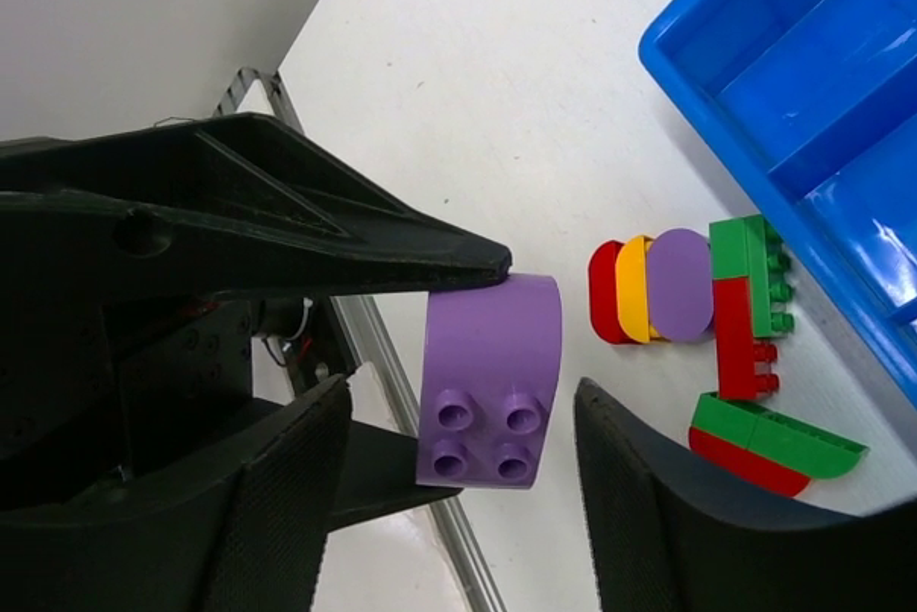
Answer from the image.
The direction the green brick seen at (723, 419) must move sideways to be horizontally centred in the image is left.
Left/right direction to push the green brick seen at (723, 419) to the purple lego seen at (494, 337): left.
Relative to the purple lego seen at (494, 337), the green brick seen at (723, 419) in camera depth is farther.
